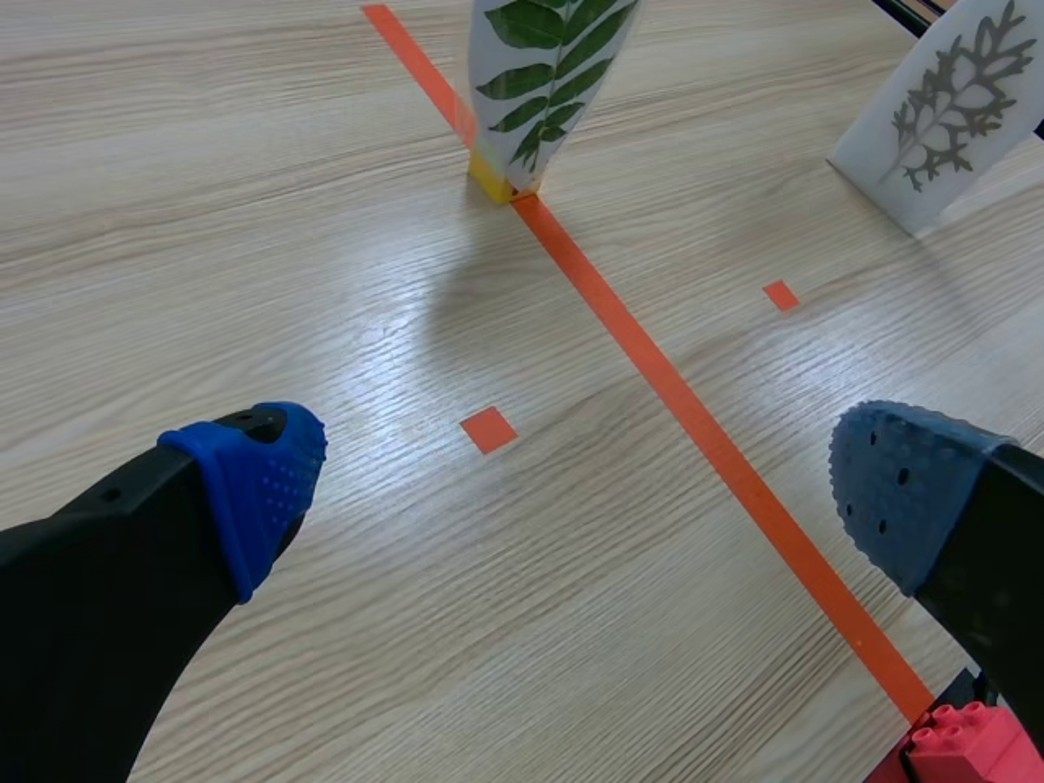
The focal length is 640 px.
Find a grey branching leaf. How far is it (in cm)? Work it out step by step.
Pixel: (963, 98)
Edge pixels: (923, 74), (1000, 125)
Size in the image = sqrt((1000 - 923)^2 + (125 - 74)^2) = 92 px
Actual size: about 5.7 cm
Depth = focal length * actual size / size in the image = 640 * 5.7 / 92 = 39.7 cm
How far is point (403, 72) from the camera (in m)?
0.417
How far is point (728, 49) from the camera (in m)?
0.520
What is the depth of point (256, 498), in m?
0.092
